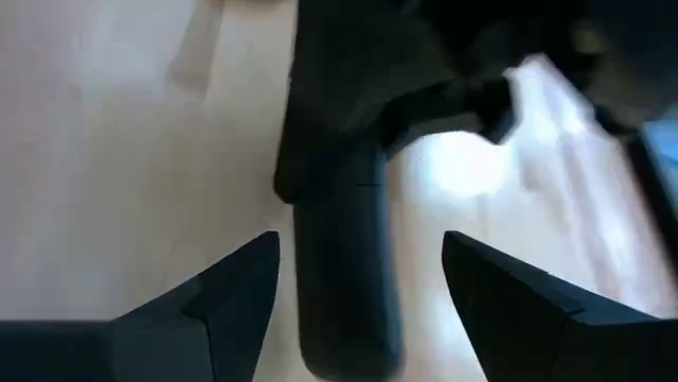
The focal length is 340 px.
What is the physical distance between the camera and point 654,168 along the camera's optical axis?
0.361 metres

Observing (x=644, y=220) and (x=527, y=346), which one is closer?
(x=527, y=346)

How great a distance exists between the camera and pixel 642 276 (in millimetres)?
293

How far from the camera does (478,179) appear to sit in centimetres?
23.6

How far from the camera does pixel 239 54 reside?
180mm

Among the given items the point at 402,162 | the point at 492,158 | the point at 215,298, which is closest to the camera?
the point at 215,298

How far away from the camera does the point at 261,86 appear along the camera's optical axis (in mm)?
179

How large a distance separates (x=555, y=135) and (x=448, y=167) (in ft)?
0.495

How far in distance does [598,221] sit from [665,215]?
121mm

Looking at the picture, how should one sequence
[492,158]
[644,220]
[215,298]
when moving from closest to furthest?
[215,298]
[492,158]
[644,220]

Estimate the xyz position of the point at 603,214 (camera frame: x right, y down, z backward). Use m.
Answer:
(0.232, 0.021, -0.297)

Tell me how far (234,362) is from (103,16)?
0.163 m

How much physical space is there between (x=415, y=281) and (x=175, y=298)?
0.143m

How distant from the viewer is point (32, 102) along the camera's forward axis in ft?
0.422

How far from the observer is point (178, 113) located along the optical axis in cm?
15.4

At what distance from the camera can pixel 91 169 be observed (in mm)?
131

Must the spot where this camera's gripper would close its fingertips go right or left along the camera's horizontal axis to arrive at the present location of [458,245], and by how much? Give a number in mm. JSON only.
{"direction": "right", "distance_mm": 23}

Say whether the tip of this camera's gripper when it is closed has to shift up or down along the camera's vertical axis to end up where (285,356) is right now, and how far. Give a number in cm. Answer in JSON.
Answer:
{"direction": "down", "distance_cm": 4.9}

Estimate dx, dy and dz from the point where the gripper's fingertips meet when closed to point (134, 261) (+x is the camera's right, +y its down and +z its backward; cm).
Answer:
(-8.7, 0.8, -1.8)

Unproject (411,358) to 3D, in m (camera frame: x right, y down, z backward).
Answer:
(0.036, 0.082, -0.167)

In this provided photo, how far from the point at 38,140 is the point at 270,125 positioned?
0.300 feet

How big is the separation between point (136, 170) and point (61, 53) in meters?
0.057

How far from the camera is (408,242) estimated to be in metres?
0.190

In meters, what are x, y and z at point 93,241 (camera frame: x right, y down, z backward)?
(-0.089, 0.018, -0.124)

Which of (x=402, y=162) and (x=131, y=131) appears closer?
(x=131, y=131)

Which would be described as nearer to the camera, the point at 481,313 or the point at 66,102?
the point at 481,313

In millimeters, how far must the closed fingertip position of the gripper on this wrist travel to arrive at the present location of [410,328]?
85
